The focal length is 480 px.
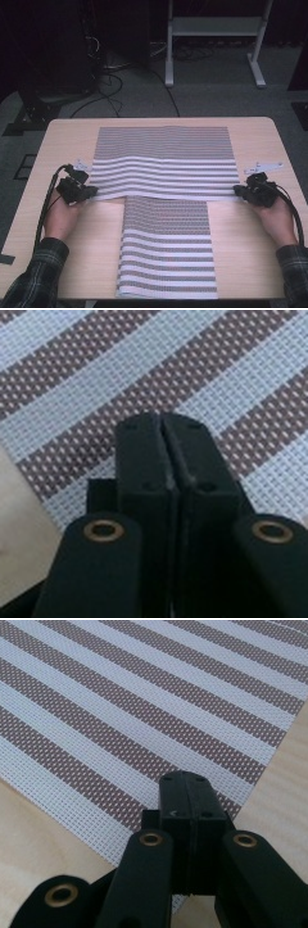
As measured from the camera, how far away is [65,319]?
11.9cm

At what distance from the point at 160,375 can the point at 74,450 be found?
2.8cm

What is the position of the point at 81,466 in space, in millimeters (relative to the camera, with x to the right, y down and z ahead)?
(-18, 0, 114)

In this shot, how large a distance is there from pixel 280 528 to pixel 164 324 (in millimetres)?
57

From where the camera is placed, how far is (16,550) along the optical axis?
0.109m

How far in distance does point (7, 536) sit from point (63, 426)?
2.9 centimetres

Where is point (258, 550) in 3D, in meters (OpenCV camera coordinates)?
(0.013, 0.011, 0.066)

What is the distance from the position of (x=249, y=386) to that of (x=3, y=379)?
60mm

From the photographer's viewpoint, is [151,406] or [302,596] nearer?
[302,596]

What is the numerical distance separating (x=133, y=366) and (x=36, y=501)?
0.127ft

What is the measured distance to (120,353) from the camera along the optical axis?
0.347 feet

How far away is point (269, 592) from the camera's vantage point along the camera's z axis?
0.195ft

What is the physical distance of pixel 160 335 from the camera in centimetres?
10.6

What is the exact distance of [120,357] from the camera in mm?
105

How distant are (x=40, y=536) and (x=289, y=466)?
0.184 feet

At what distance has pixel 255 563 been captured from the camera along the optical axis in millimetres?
64

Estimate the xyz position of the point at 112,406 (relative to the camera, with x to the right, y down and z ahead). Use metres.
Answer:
(-0.009, -0.012, 0.102)

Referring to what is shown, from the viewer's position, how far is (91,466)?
0.111 m

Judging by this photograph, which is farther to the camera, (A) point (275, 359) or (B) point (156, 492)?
(A) point (275, 359)

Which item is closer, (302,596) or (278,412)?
(302,596)

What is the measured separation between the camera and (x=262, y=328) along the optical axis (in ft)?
0.343
